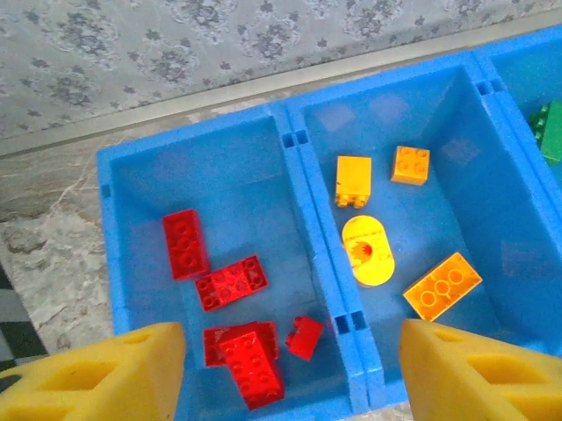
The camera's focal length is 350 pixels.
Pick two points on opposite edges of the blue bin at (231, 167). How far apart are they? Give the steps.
True span ~ 15.0 cm
Opposite edges: (114, 313), (328, 254)
Apparent span = sqrt((328 - 114)**2 + (313 - 254)**2) = 222 px
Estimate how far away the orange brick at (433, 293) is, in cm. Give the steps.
True span ~ 6.3 cm
Opposite edges: (414, 309), (469, 265)
Apparent span = sqrt((469 - 414)**2 + (309 - 265)**2) = 70 px
Distance from the camera = focal length * true span / apparent span = 350 * 6.3 / 70 = 31.5 cm
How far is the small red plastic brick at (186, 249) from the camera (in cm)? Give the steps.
True span ~ 6.6 cm
Opposite edges: (179, 212), (192, 276)
Apparent span = sqrt((192 - 179)**2 + (276 - 212)**2) = 65 px
Distance from the camera = focal length * true span / apparent span = 350 * 6.6 / 65 = 35.5 cm
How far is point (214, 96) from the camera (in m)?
0.423
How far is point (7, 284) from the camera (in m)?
0.354
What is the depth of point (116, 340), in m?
0.078
